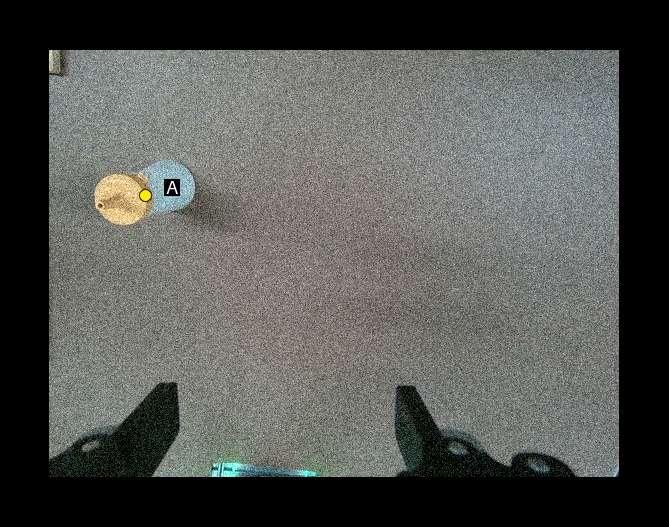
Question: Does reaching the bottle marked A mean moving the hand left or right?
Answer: Confirmed: left.

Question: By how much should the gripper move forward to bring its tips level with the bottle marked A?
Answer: That'd be 232mm.

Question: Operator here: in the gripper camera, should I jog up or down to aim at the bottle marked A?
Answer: It has to go up to point at the bottle marked A.

